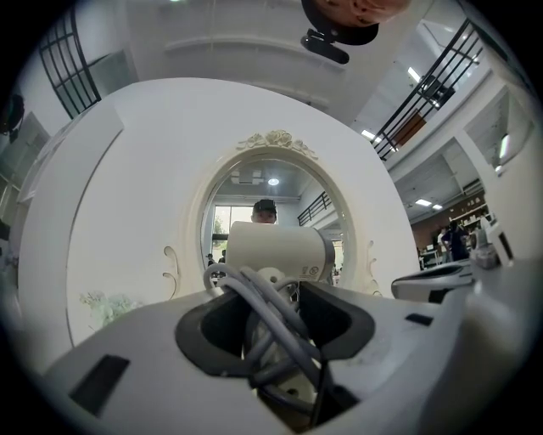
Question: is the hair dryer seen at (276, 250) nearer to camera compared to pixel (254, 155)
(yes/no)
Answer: Yes.

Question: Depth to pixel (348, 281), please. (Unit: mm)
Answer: Approx. 325 mm.

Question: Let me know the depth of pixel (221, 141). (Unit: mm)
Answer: Approx. 446 mm.

